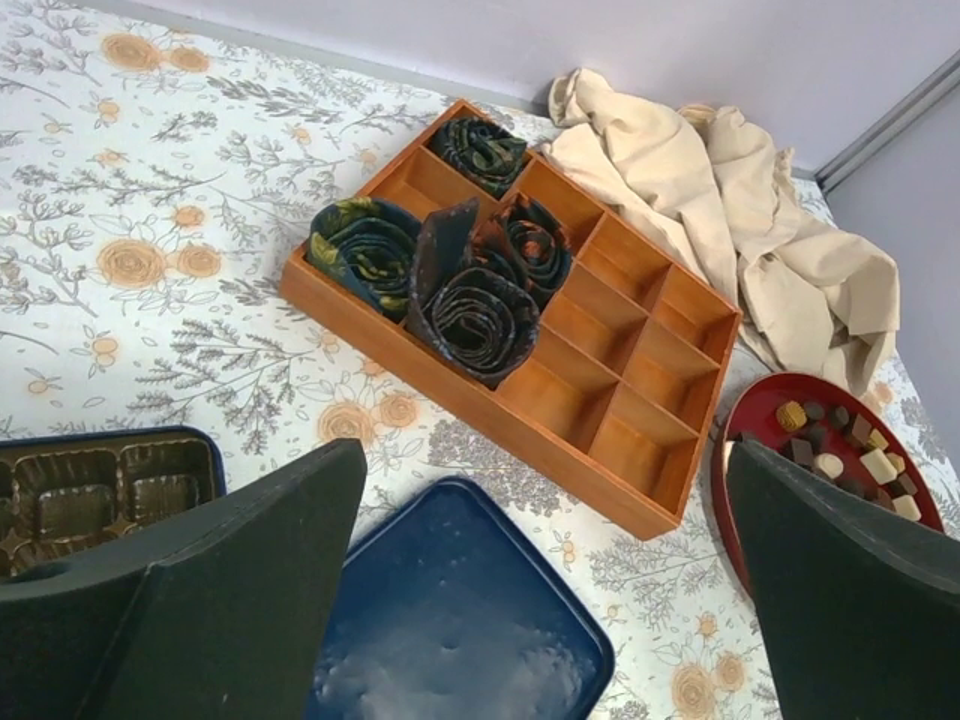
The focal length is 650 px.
Fill the blank with left or right so the sentence is incorrect for the camera view: 'The gripper is not to the ___ of the blue lid at pixel (465, 638).'
Format: JSON
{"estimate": "right"}
Counting everything to the gripper's left as seen by the camera, is the blue lid at pixel (465, 638) one of the things counted? Format: JSON
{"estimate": "yes"}
